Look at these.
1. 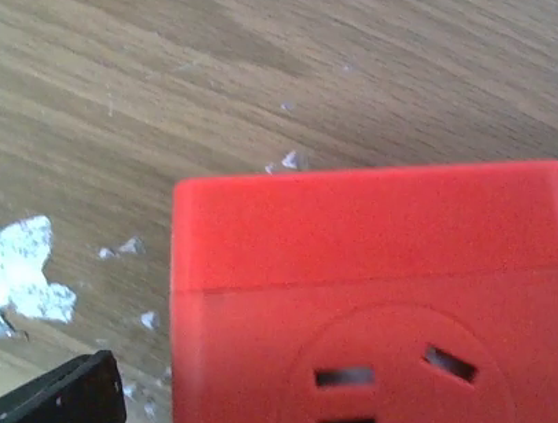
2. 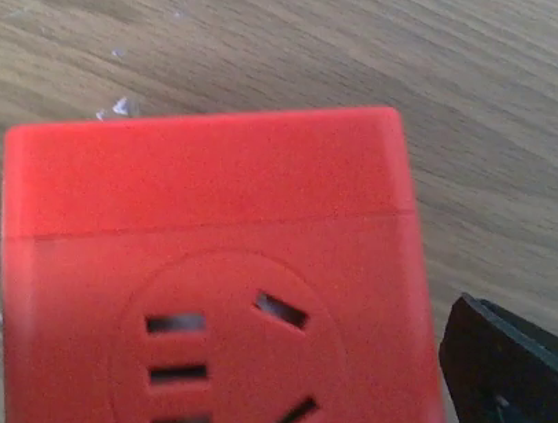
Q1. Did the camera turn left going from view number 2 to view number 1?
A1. Yes.

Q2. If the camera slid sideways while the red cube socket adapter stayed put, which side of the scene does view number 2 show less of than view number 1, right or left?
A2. Left.

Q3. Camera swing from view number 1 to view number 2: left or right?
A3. Right.

